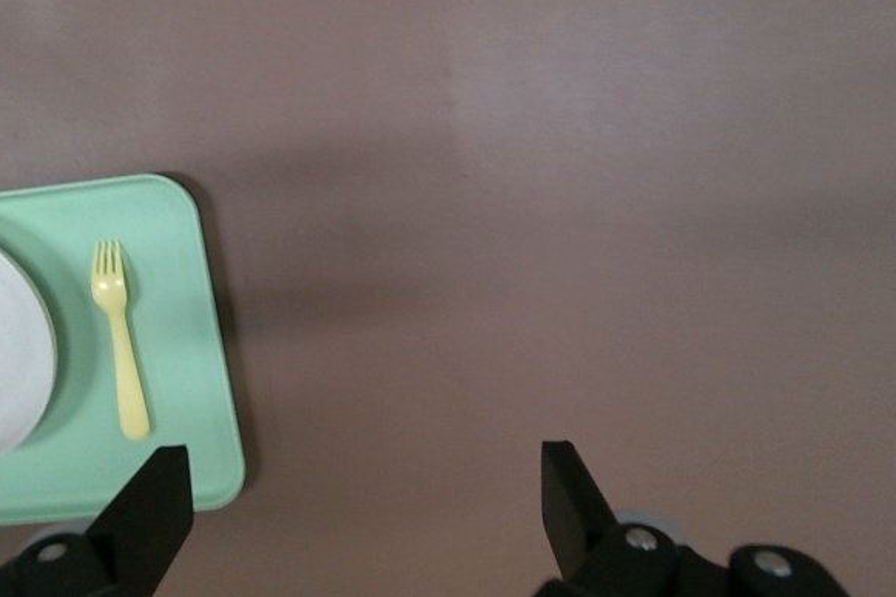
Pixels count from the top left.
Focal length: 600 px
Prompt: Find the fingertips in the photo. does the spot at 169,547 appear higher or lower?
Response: lower

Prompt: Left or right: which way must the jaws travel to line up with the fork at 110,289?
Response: left

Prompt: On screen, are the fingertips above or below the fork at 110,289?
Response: below

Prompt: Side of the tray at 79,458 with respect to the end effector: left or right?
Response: left

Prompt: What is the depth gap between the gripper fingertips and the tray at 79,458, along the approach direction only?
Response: around 29.6 cm

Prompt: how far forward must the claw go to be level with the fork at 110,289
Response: around 27.9 cm

